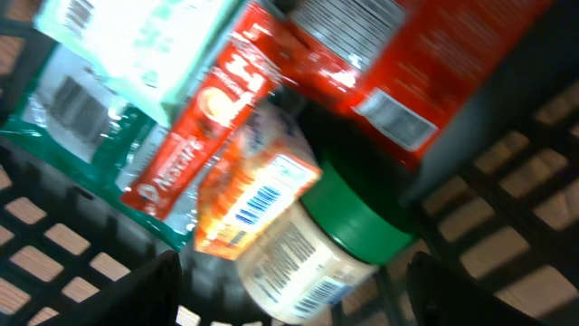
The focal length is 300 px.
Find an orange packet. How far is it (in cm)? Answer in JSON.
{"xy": [266, 171], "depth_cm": 13.1}
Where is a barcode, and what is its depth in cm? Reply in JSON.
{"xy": [401, 125], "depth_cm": 15.4}
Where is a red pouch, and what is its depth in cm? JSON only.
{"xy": [260, 53], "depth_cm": 14.0}
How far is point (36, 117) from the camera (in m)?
0.185
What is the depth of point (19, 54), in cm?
16.3
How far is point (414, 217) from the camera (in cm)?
17.3
